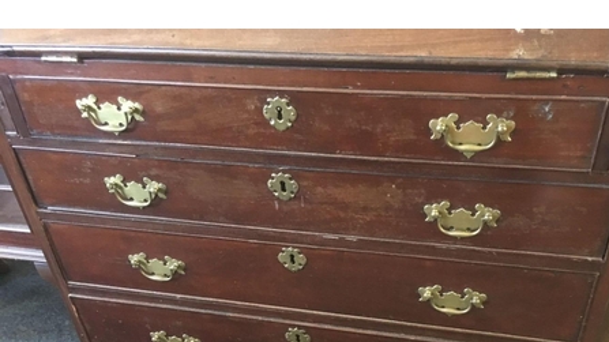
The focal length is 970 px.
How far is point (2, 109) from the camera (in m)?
1.45
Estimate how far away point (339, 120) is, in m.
1.33
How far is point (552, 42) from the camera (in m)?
1.23
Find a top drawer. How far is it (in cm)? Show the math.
Pixel: (324, 120)
Edges: (22, 104), (598, 132)
Apparent size = √((598 - 22)² + (132 - 104)²) = 577 px
Actual size ≈ 79.0 cm
Depth = focal length · actual size / apparent size = 970 · 79.0 / 577 = 132.8 cm
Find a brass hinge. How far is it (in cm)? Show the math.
Pixel: (532, 74)
Edges: (507, 74), (557, 74)
Apparent size = 557 - 507 = 50 px
Actual size ≈ 6.4 cm
Depth = focal length · actual size / apparent size = 970 · 6.4 / 50 = 124.2 cm
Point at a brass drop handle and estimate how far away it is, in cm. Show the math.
Pixel: (472, 132)
Edges: (432, 132), (510, 132)
Apparent size = 510 - 432 = 78 px
Actual size ≈ 10.4 cm
Depth = focal length · actual size / apparent size = 970 · 10.4 / 78 = 129.3 cm
